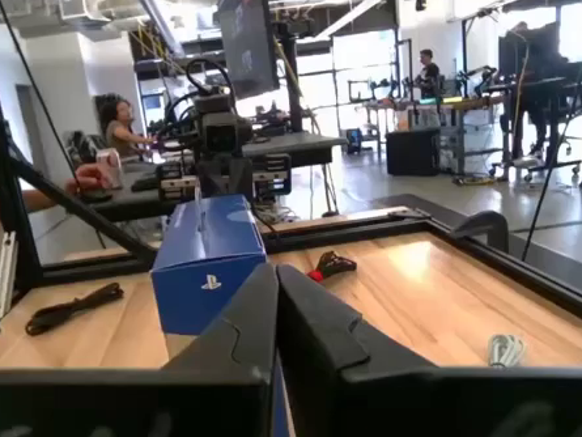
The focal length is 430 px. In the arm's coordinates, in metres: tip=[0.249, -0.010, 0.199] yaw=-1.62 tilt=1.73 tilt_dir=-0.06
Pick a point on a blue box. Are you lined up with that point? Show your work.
Blue box: at (209, 276)
Spot straight below the gripper: below the picture
Error right in the picture ≈ -0.032 m
Error up in the picture ≈ 0.119 m
Picture right, in the arm's axes = (cos(yaw), sin(yaw)) = (cos(-1.62), sin(-1.62)) = (-0.049, -0.999)
Picture up, in the arm's axes = (-sin(yaw), cos(yaw)) = (0.999, -0.049)
Move = error right × picture right + error up × picture up = -0.032 × (-0.049, -0.999) + 0.119 × (0.999, -0.049) = (0.120, 0.026) m
Target = tip + move = (0.249, -0.010) + (0.120, 0.026) = (0.369, 0.016) m
Length of the move = √(0.120² + 0.026²) = 0.123 m
Lined up (within 0.02 m)? 0.123 ≥ 0.02, so no
